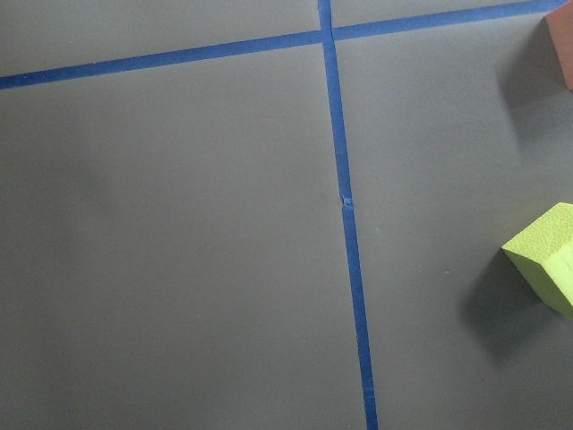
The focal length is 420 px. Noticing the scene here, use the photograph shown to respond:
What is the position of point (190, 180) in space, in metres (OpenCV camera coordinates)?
(-0.080, -0.030, 0.344)

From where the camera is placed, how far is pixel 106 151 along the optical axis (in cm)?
34.2

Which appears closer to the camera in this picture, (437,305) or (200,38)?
(200,38)

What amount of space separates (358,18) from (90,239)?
283 mm

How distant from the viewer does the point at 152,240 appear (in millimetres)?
350

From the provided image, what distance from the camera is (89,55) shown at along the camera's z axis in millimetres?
333

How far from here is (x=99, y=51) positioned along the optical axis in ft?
1.090

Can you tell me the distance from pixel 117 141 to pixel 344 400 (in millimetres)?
293

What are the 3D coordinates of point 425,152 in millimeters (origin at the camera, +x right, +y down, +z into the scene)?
(112, -52, 338)

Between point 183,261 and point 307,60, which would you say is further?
point 183,261

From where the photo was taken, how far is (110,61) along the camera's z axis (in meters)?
0.333

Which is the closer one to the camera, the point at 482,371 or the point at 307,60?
the point at 307,60

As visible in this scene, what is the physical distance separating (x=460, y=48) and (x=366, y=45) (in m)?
0.074

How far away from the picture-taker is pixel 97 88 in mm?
336

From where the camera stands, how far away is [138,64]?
0.333 meters

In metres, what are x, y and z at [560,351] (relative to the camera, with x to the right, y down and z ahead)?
(0.235, 0.115, 0.356)

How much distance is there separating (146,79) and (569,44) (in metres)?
0.326

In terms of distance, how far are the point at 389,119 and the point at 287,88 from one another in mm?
85

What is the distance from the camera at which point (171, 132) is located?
0.339m

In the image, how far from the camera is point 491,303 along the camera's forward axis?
0.352m

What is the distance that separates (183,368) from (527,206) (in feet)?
1.054
